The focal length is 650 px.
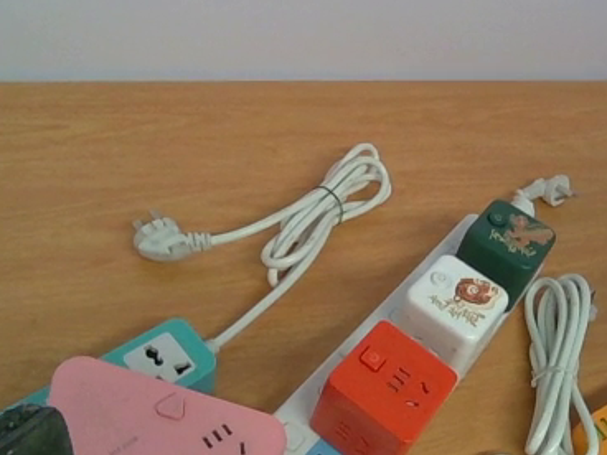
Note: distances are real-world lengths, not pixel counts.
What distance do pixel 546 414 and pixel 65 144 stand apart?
450 millimetres

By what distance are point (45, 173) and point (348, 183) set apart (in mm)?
253

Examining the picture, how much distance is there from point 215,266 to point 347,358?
0.587ft

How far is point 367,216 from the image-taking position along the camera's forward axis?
0.579m

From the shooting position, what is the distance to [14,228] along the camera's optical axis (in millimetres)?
512

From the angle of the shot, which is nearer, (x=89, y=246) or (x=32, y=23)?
(x=89, y=246)

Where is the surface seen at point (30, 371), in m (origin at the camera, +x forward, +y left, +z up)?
(0.437, 0.176, -0.093)

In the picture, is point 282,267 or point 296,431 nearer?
point 296,431

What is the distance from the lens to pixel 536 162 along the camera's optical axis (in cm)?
67.7

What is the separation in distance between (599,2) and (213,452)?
66.6cm

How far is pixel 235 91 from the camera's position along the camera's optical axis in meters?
0.673

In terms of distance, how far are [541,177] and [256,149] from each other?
299 mm

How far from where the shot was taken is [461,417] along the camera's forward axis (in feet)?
1.499

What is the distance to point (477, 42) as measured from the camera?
72.8cm

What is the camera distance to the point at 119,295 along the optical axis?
0.486 m

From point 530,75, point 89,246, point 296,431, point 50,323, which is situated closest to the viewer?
point 296,431

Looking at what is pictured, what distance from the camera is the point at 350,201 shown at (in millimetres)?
570

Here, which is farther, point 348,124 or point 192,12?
point 348,124

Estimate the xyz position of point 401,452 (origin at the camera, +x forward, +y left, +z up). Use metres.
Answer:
(0.355, -0.055, -0.125)

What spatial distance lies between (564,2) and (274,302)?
507 millimetres

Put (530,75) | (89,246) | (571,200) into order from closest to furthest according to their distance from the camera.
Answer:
(89,246), (571,200), (530,75)

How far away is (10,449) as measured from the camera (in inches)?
3.32

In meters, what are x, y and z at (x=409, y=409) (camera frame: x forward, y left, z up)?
(0.357, -0.060, -0.102)
